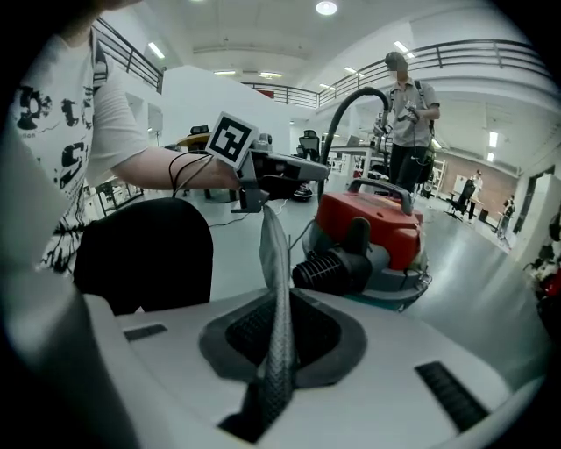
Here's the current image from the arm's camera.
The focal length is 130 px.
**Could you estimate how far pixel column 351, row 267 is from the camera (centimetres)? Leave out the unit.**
16.4

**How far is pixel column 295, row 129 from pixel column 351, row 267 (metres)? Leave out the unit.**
7.612

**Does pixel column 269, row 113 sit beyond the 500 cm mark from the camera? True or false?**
False

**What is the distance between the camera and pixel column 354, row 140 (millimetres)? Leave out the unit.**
2075

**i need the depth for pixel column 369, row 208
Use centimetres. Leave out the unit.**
20.7

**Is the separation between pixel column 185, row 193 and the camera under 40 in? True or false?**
False

